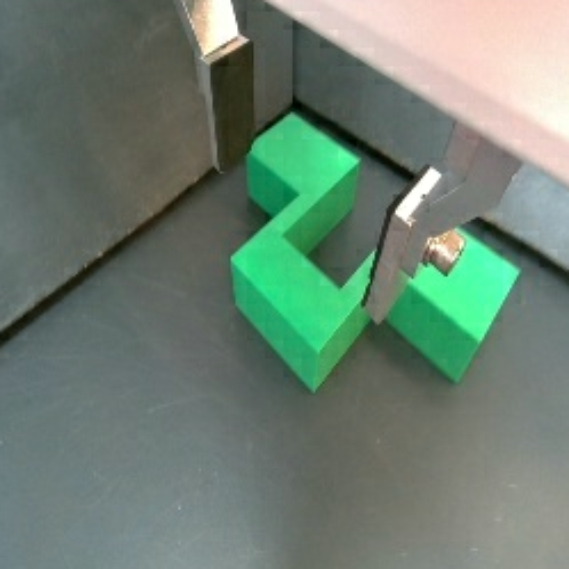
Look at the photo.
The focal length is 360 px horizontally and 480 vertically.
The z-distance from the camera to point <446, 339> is 17.7 cm.
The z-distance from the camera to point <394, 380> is 18.6 cm.
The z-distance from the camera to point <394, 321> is 19.9 cm.
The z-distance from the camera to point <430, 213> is 10.3 cm.
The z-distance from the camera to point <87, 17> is 21.1 cm.
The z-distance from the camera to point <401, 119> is 26.2 cm.
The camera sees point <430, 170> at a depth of 11.3 cm.
